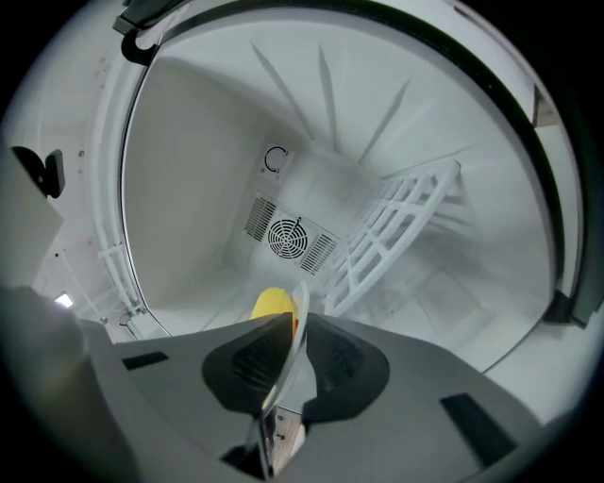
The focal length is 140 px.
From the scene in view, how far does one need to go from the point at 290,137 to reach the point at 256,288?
0.341 metres

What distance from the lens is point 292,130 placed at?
0.186 m

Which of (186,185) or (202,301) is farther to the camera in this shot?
(202,301)

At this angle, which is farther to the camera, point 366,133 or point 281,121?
point 281,121

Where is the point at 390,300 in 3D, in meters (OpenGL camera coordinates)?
(0.190, -0.120, -0.249)

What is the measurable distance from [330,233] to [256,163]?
19.2 cm

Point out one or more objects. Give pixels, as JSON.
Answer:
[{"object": "thin white round plate", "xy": [300, 319]}]

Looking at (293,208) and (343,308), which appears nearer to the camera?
(343,308)

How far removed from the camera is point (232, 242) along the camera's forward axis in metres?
0.323

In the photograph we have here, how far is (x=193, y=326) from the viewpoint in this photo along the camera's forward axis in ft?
0.677

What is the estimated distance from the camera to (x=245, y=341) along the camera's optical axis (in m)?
0.061

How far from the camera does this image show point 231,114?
0.454ft

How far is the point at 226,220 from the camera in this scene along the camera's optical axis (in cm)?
28.5

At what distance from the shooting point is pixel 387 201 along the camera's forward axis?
0.441 ft

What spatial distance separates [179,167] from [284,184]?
0.167m

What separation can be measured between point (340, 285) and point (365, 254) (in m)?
0.038

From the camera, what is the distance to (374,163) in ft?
0.473

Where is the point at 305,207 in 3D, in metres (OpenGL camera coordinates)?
(0.015, 0.062, -0.253)
